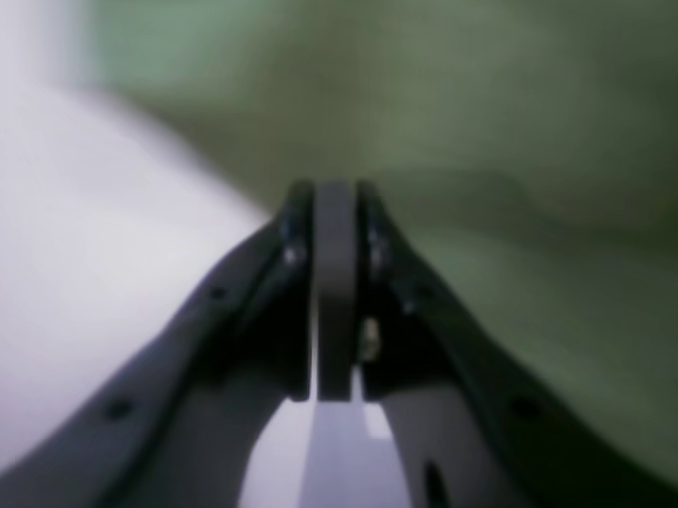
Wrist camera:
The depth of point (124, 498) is 2.1 inches.
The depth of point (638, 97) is 5.5 inches.
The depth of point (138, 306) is 6.8 inches.
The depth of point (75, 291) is 7.0 inches.
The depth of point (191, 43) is 6.2 inches.
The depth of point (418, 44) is 5.8 inches.
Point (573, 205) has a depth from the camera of 5.8 inches.
